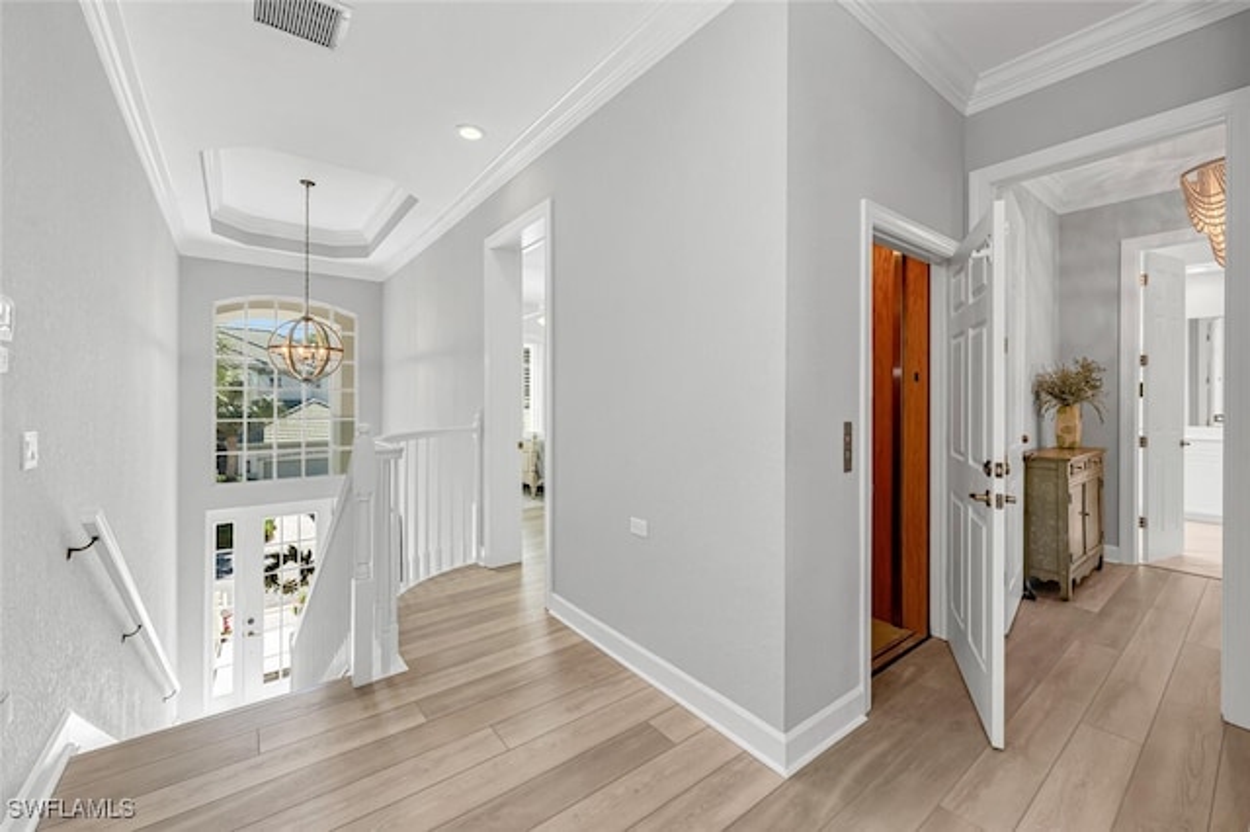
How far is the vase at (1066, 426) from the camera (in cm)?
395.9
